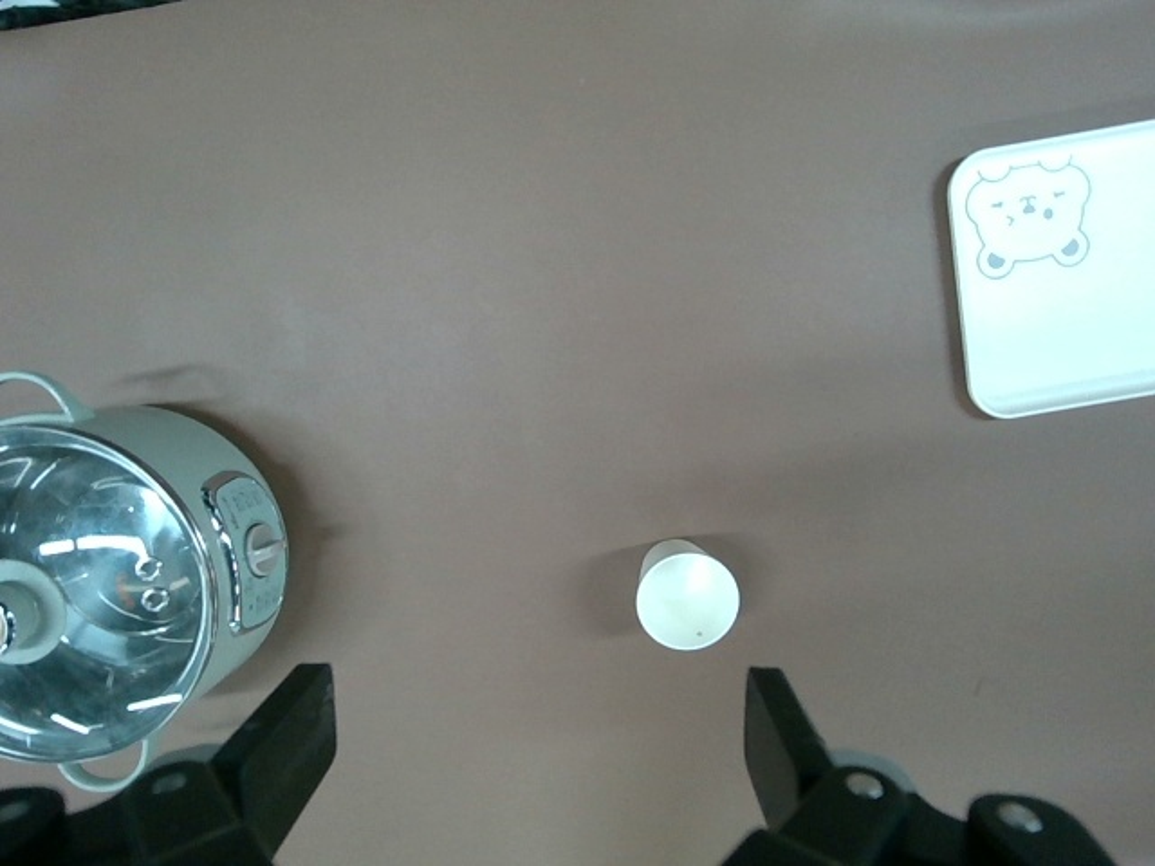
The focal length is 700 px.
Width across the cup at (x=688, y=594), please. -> 7.6 centimeters.
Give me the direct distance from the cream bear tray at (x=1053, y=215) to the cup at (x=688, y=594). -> 43.5 centimeters.
